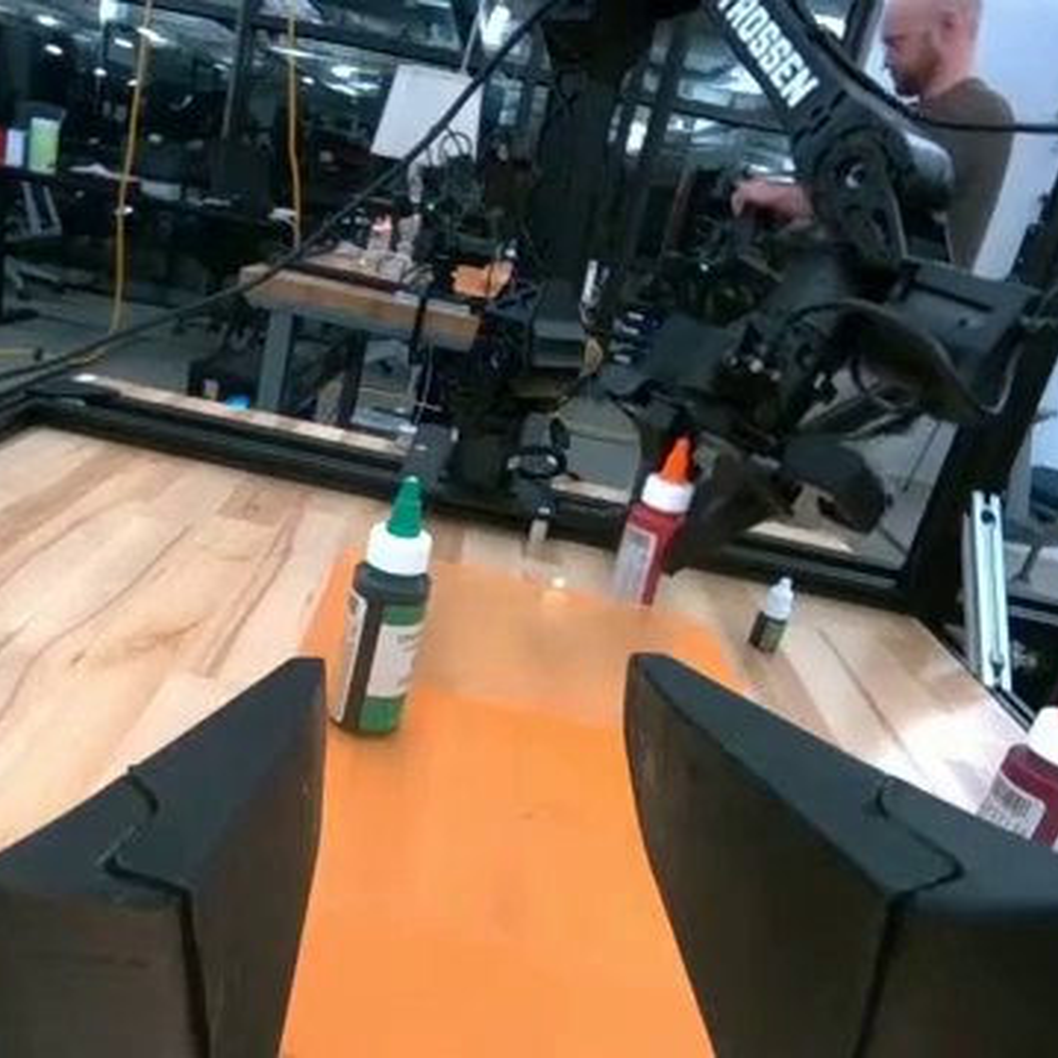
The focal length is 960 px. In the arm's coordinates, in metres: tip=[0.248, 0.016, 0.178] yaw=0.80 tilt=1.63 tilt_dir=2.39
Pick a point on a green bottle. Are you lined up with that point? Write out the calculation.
Green bottle: pixel (395, 571)
Going straight down, the gripper lands: below the image
Gap right in the image ≈ 0.002 m
Gap up in the image ≈ 0.296 m
Image right, in the arm's axes = (cos(yaw), sin(yaw)) = (cos(0.80), sin(0.80)) = (0.697, 0.717)
Image up, in the arm's axes = (-sin(yaw), cos(yaw)) = (-0.717, 0.697)
Move = gap right × image right + gap up × image up = 0.002 × (0.697, 0.717) + 0.296 × (-0.717, 0.697) = (-0.211, 0.208) m
New position = tip + move = (0.248, 0.016) + (-0.211, 0.208) = (0.037, 0.224) m
Distance to move = √((-0.211)² + 0.208²) = 0.296 m
Lined up (within 0.02 m)? 0.296 ≥ 0.02, so no
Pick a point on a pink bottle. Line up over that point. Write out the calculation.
Pink bottle: pixel (1047, 794)
Going straight down, the gripper lands: below the image
Gap right in the image ≈ 0.265 m
Gap up in the image ≈ 0.227 m
Image right, in the arm's axes = (cos(yaw), sin(yaw)) = (cos(0.80), sin(0.80)) = (0.697, 0.717)
Image up, in the arm's axes = (-sin(yaw), cos(yaw)) = (-0.717, 0.697)
Move = gap right × image right + gap up × image up = 0.265 × (0.697, 0.717) + 0.227 × (-0.717, 0.697) = (0.022, 0.348) m
New position = tip + move = (0.248, 0.016) + (0.022, 0.348) = (0.270, 0.364) m
Distance to move = √(0.022² + 0.348²) = 0.349 m
Lined up before moving (within 0.02 m)? 0.349 ≥ 0.02, so no
